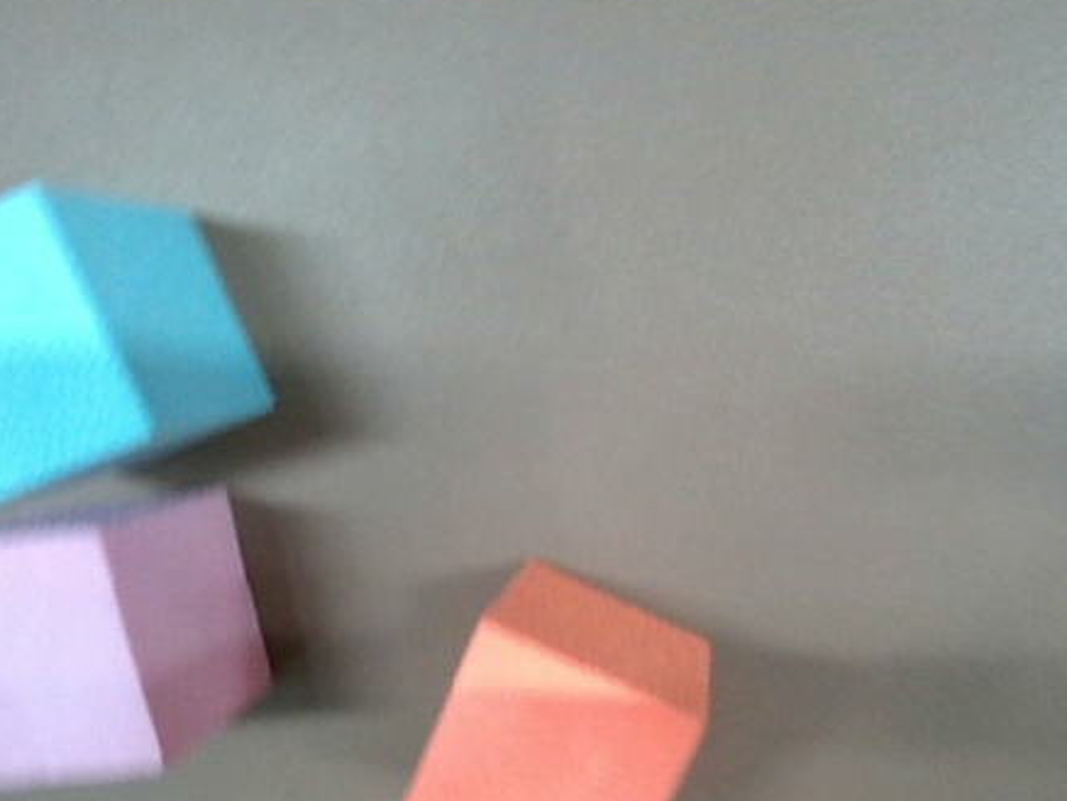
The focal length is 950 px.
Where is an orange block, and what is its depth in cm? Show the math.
Pixel: (572, 719)
Opposite edges: (453, 691), (676, 791)
Span in the image = √((676 - 453)² + (791 - 691)²) = 244 px
Real span ≈ 6.0 cm
Depth = focal length × real span / span in the image = 950 × 6.0 / 244 = 23.4 cm
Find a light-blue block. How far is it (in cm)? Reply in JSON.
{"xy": [62, 335], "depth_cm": 21.2}
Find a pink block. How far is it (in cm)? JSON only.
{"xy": [84, 650], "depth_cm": 23.4}
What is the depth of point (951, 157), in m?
0.247
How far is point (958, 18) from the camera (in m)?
0.239
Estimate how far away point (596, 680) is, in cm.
22.7
